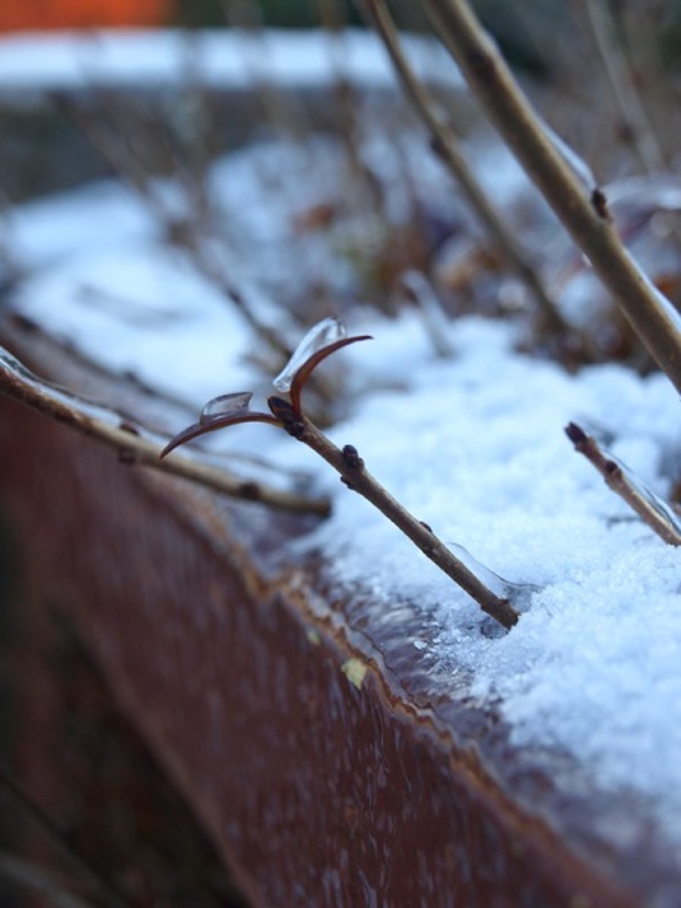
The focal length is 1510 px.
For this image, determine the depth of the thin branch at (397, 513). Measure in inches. 9.9 in
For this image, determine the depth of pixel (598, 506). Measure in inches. 11.8 in
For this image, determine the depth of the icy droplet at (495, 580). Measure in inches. 10.5 in
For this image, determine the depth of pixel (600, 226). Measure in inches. 10.6 in
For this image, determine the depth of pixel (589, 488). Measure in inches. 12.3 in
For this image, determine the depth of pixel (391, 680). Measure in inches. 10.4 in
